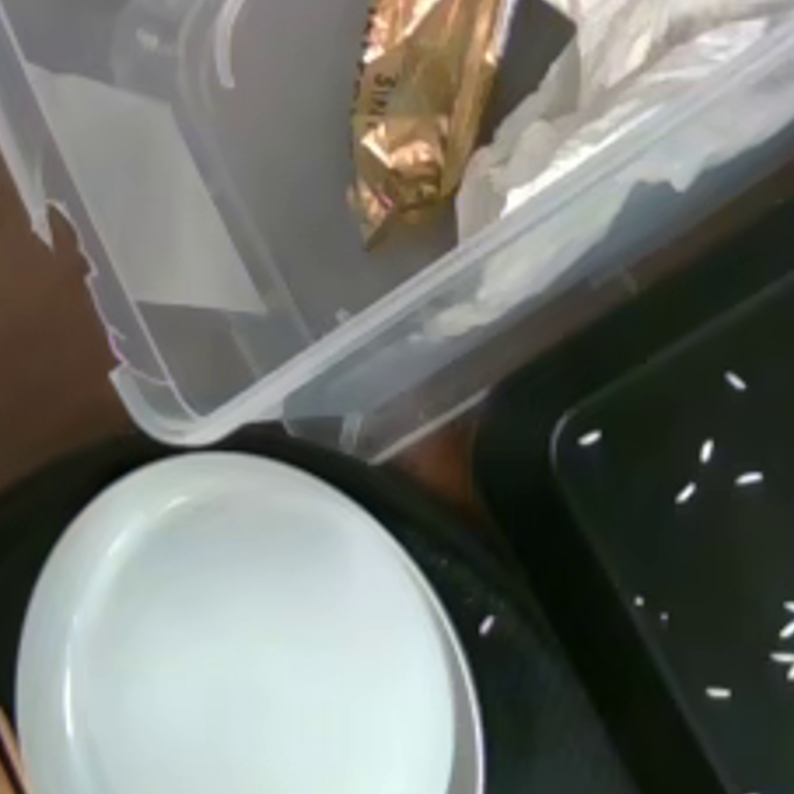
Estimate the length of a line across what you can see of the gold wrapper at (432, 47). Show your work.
Actual span: about 3.9 cm
Edge pixels: (365, 34), (498, 61)
Apparent span = sqrt((498 - 365)^2 + (61 - 34)^2) = 136 px
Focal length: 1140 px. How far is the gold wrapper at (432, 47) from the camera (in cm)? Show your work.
Distance = focal length * actual span / apparent span = 1140 * 3.9 / 136 = 32.7 cm
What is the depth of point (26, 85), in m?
0.310
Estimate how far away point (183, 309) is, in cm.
31.8
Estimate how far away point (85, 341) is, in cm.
43.2
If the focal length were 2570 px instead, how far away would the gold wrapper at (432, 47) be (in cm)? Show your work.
Distance = focal length * actual span / apparent span = 2570 * 3.9 / 136 = 73.7 cm
